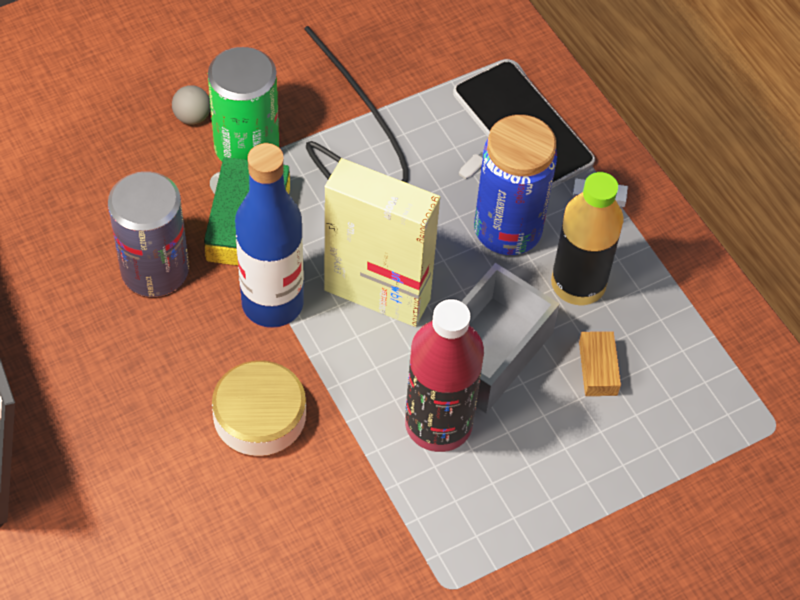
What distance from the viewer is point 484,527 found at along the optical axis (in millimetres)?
1533

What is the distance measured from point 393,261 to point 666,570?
37.0cm

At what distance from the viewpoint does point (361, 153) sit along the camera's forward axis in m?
1.75

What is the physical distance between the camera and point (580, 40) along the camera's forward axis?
115.28 inches

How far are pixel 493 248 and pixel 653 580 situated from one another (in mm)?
367

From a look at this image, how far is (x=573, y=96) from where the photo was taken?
179.9 cm

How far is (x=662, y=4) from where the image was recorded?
9.772ft

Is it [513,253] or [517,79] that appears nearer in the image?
[513,253]

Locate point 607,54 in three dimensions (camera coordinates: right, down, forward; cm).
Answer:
(35.4, -41.8, 291.4)

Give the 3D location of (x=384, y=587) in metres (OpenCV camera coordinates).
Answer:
(-0.014, 0.252, 1.499)

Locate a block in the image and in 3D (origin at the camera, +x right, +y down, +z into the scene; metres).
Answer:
[599, 363], at (0.187, 0.060, 1.605)

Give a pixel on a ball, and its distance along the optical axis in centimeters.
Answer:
[191,104], 172.9 centimeters

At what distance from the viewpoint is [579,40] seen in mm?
2928

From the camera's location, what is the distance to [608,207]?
1.55m

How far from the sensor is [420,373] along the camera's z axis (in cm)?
146.8

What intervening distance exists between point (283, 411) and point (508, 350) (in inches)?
9.04

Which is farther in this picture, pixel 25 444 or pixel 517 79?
pixel 517 79

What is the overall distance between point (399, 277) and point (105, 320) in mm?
288

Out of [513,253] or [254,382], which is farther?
[513,253]
